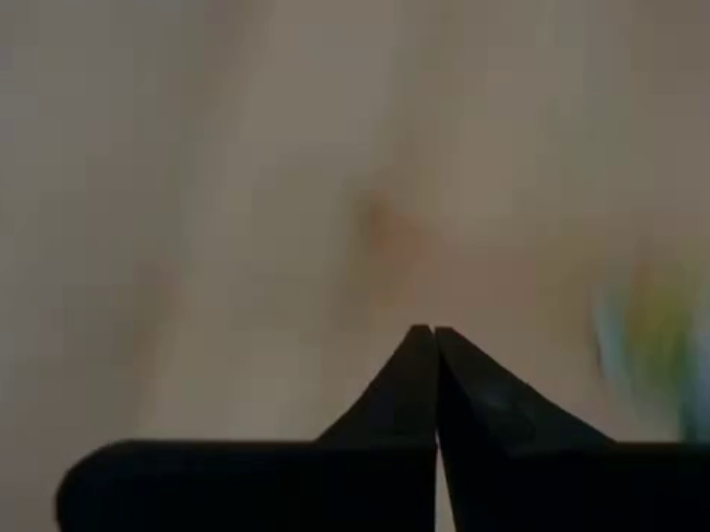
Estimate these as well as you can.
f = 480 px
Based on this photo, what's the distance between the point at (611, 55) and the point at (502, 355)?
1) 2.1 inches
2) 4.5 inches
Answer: 2)
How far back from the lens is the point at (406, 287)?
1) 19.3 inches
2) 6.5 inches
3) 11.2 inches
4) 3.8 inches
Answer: 2)
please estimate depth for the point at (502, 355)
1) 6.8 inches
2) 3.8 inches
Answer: 1)
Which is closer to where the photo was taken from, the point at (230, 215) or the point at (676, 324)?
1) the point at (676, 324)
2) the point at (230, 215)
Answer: 2)
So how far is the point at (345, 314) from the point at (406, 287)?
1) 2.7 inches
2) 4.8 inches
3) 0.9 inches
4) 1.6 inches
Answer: 3)
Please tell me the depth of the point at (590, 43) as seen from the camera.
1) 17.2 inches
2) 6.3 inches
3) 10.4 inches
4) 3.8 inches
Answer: 2)
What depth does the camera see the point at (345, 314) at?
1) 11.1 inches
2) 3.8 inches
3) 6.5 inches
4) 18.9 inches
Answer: 3)
